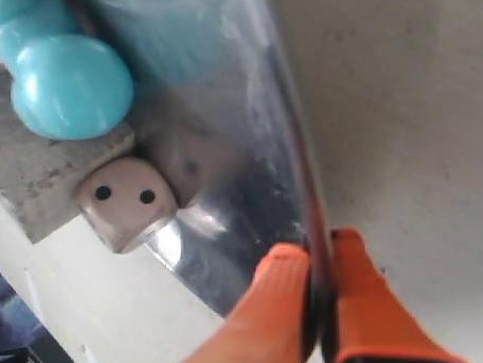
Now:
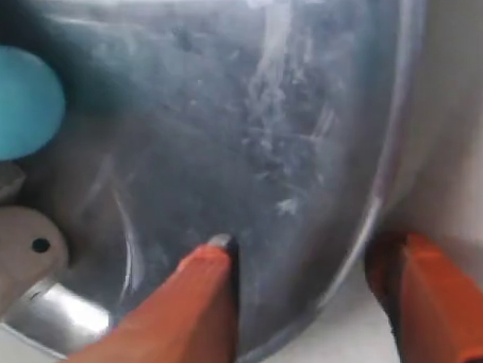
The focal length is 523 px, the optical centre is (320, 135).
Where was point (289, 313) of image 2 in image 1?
hidden
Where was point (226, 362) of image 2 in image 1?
on the gripper
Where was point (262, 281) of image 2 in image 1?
hidden
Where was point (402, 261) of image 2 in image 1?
on the gripper
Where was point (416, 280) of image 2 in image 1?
on the gripper
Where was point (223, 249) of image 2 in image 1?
on the gripper
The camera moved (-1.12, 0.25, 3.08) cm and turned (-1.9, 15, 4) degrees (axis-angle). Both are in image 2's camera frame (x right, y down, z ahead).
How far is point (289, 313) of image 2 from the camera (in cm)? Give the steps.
In image 1: hidden, so can't triangulate
Depth by eye ≈ 13.6 cm
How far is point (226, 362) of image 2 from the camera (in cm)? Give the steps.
In image 1: it moves with the camera, so can't triangulate
Depth by eye ≈ 10.4 cm
